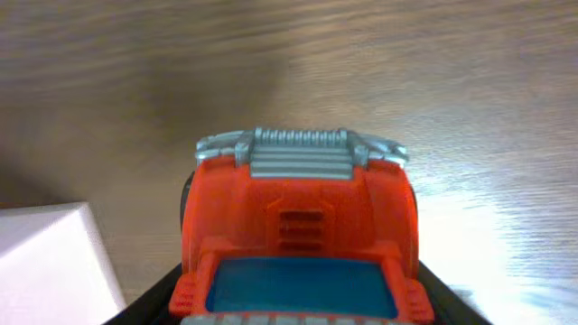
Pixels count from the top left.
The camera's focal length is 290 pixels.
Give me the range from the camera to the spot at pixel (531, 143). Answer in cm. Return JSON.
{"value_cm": 15.4}

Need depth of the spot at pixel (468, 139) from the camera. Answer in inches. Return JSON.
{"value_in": 6.1}

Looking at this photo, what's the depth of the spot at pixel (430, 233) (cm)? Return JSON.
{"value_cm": 17.4}

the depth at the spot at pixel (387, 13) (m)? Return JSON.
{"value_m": 0.140}

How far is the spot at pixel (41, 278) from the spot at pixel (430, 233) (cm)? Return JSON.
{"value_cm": 21.4}

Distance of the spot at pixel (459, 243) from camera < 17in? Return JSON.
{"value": true}

